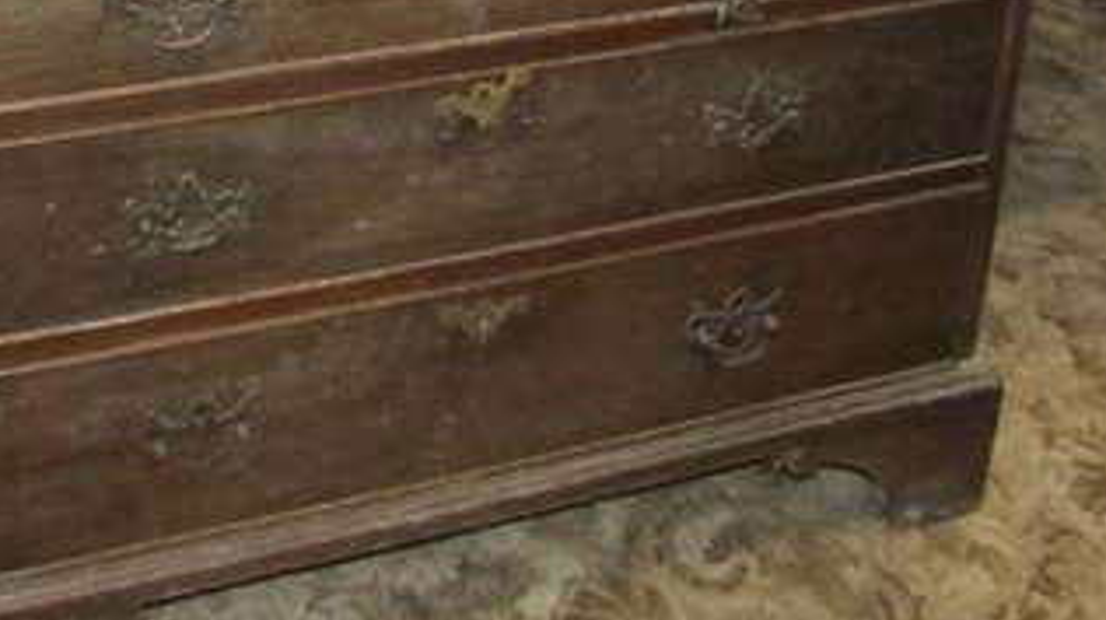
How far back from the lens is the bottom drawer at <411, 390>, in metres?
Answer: 1.95
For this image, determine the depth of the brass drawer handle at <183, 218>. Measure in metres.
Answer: 1.82
